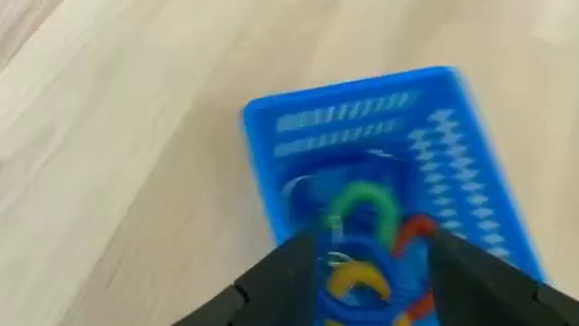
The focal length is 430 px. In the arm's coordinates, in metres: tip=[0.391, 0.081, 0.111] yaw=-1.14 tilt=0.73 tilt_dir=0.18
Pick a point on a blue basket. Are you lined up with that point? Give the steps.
Blue basket: at (402, 113)
Going straight down, the gripper lands at: (304, 290)
Gap right in the picture: about 0.045 m
Gap up in the picture: about 0.091 m
Picture right, in the arm's axes = (cos(yaw), sin(yaw)) = (cos(-1.14), sin(-1.14)) = (0.418, -0.909)
Picture up, in the arm's axes = (-sin(yaw), cos(yaw)) = (0.909, 0.418)
Move = gap right * picture right + gap up * picture up = 0.045 * (0.418, -0.909) + 0.091 * (0.909, 0.418) = (0.102, -0.003) m
Target = tip + move = (0.391, 0.081) + (0.102, -0.003) = (0.493, 0.078) m
Length of the move = sqrt(0.102^2 + (-0.003)^2) = 0.102 m
Lined up (within 0.02 m)? 0.102 >= 0.02, so no
